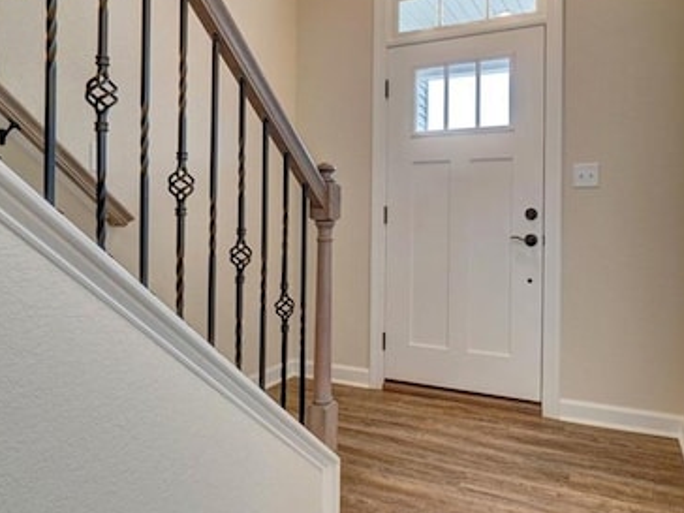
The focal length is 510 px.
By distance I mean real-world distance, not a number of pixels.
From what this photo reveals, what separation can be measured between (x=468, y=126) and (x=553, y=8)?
75 centimetres

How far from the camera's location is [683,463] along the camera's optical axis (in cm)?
210

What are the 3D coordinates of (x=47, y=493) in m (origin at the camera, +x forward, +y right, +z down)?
(0.89, -0.47, 0.38)

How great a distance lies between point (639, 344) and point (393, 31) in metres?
2.21

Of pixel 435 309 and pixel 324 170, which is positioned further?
pixel 435 309

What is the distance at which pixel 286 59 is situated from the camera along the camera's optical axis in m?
3.22

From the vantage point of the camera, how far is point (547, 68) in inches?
100

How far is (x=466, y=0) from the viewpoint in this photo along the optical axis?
279cm

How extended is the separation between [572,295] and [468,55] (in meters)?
1.44

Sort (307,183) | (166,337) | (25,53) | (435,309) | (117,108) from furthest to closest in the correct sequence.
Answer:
1. (435,309)
2. (117,108)
3. (25,53)
4. (307,183)
5. (166,337)

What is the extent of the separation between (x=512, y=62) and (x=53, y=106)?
2.40 meters

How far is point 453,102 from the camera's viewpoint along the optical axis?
2853 mm

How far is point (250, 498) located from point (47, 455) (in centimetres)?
58

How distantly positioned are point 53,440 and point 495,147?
96.1 inches

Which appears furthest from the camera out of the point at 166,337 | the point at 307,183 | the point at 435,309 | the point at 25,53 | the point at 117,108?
the point at 435,309

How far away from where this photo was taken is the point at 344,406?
286cm

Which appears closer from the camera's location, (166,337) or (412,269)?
(166,337)

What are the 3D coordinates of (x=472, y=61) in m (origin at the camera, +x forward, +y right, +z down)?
(2.76, 0.75, -1.11)

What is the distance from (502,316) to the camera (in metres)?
2.78

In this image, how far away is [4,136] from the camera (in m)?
1.54

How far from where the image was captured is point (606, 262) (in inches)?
97.6

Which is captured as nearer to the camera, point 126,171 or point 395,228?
point 126,171

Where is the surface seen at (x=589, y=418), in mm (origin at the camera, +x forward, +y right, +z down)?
(2540, 1261, 813)
